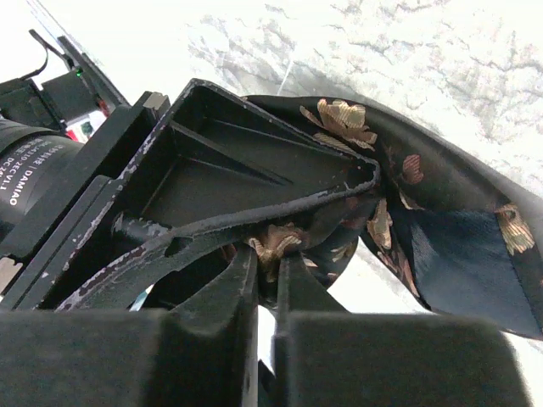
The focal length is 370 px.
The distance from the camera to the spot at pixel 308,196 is 13 cm.
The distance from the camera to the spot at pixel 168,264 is 12 cm.
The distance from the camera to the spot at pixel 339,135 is 14 cm.
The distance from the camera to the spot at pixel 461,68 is 10 cm.
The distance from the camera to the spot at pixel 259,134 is 15 cm.
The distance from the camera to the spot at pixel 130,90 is 43 cm.
